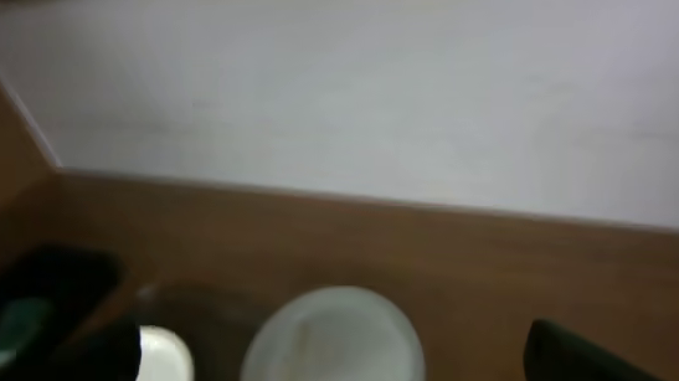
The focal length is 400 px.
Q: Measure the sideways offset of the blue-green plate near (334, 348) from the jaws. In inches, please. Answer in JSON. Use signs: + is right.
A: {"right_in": 0.1}
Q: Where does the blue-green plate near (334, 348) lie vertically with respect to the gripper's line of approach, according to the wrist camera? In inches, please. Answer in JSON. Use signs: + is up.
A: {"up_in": -10.8}
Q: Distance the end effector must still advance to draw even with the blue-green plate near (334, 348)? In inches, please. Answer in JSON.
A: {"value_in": 10.3}
